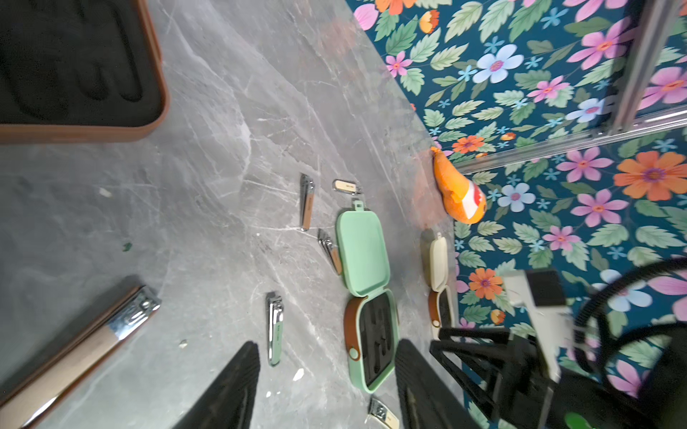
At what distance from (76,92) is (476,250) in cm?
91.7

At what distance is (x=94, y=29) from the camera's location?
0.140m

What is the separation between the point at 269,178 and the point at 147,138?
10.0 cm

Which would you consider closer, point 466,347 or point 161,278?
point 161,278

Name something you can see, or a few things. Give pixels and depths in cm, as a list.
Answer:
- clipper (276, 319): 22.0 cm

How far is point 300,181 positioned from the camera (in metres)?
0.270

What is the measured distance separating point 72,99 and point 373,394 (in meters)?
0.405

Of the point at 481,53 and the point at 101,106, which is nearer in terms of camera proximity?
the point at 101,106

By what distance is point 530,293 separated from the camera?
230mm

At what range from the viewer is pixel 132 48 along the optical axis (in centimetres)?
15.1

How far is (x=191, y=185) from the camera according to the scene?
181 millimetres

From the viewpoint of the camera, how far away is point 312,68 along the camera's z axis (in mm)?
313

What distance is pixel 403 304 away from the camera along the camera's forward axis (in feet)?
1.427

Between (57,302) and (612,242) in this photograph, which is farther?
(612,242)

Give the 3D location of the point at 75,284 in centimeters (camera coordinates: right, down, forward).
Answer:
(-13.9, 3.5, 12.9)

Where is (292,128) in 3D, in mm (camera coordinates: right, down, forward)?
(-44, -93, 270)

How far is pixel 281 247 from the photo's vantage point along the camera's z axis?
23.8cm

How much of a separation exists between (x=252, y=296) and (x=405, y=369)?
0.157 metres
